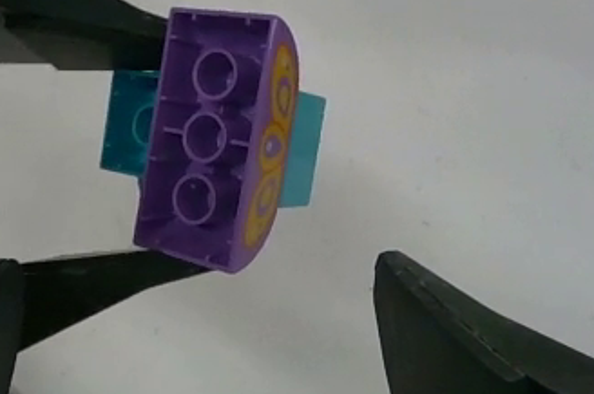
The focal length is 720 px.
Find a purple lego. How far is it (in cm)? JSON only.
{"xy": [229, 76], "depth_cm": 18.1}
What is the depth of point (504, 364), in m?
0.086
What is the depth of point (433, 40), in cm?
39.9
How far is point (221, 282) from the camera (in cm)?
46.9
